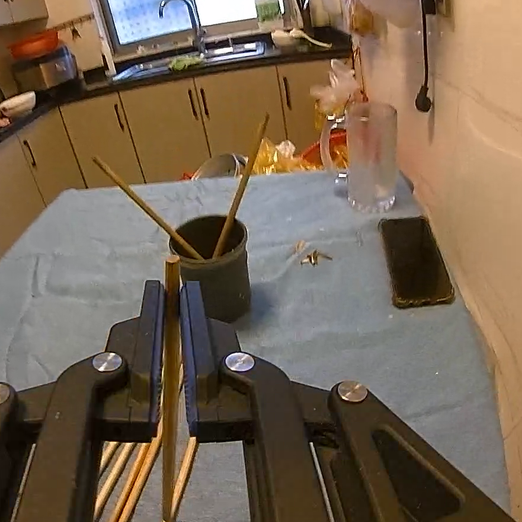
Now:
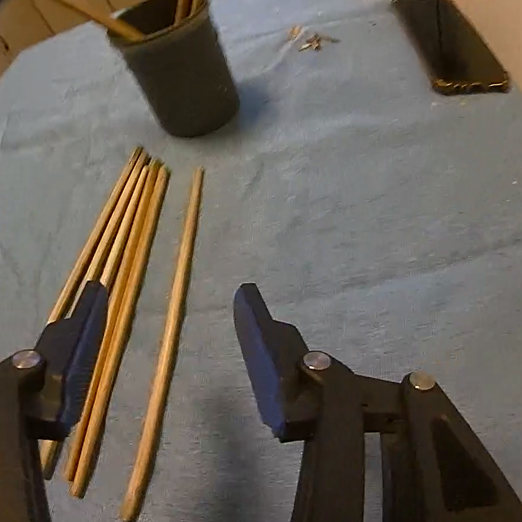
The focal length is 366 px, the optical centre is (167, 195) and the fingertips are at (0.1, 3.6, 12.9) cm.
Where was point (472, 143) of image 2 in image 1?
[412, 345]
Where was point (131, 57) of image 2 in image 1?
[184, 269]
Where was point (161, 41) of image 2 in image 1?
[211, 265]
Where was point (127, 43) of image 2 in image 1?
[184, 258]
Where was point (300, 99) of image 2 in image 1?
[295, 306]
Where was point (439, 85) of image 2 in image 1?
[397, 301]
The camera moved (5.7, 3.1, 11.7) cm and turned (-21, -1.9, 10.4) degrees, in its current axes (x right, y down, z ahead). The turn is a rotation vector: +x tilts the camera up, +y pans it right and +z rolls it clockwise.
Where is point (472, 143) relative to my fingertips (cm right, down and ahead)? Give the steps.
In image 1: (412, 345)
Lens distortion: too large to triangulate
Estimated depth ≈ 18.7 cm
Right of the camera ≈ 21.4 cm
Down from the camera ≈ -3.7 cm
Offset = (right, down, depth) − fingertips = (21.4, -3.7, 18.7) − (0.1, 3.6, 12.9) = (21.3, -7.3, 5.8) cm
Between the fingers? no
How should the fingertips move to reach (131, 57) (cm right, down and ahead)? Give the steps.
In image 1: (184, 269)
Lens distortion: too large to triangulate
Estimated depth ≈ 24.3 cm
Right of the camera ≈ -2.5 cm
Down from the camera ≈ -9.7 cm
Offset = (right, down, depth) − fingertips = (-2.5, -9.7, 24.3) − (0.1, 3.6, 12.9) = (-2.6, -13.3, 11.4) cm
Between the fingers? no
